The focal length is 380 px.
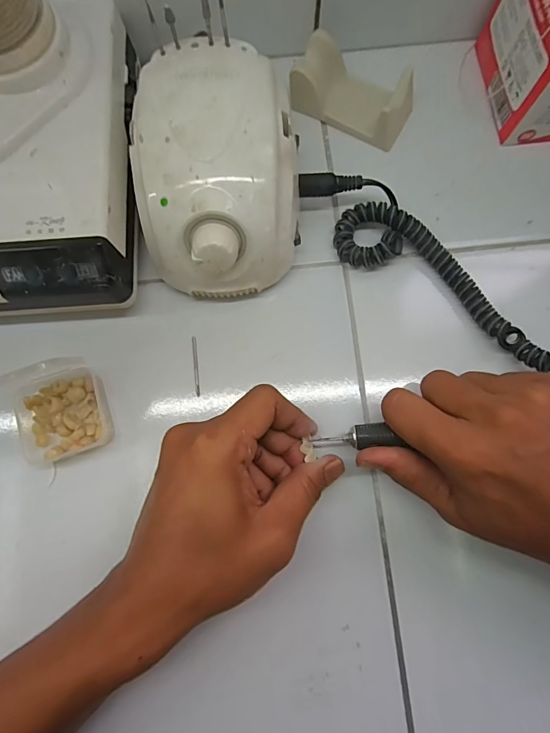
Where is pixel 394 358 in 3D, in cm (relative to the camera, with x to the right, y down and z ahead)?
(9.8, -0.7, 31.4)

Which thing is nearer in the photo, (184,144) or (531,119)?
(184,144)

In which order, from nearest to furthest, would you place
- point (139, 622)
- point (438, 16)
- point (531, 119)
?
point (139, 622), point (531, 119), point (438, 16)

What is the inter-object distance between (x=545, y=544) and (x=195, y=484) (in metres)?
0.178

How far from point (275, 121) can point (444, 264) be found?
150mm

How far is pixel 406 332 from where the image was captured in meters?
0.306

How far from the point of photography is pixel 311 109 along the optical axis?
1.016 feet

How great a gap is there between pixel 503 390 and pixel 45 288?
0.911ft

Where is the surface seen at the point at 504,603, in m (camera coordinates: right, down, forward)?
(0.144, 0.149, 0.241)

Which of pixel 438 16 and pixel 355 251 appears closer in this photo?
pixel 355 251

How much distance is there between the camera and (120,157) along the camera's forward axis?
0.252 meters

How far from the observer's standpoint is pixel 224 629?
24.5cm

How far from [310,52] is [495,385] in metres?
0.286

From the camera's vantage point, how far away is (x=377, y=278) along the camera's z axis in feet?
1.006

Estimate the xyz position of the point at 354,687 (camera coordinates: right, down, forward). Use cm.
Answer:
(4.9, 19.8, 23.7)

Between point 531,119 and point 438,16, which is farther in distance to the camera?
point 438,16

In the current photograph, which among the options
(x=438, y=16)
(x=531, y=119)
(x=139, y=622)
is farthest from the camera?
(x=438, y=16)

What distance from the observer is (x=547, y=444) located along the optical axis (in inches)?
7.52

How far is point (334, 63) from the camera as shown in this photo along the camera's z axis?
305 mm

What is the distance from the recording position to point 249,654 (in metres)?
0.244

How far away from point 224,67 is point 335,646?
36.2 cm

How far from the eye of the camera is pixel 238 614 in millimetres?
246

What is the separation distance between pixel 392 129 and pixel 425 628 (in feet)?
1.155
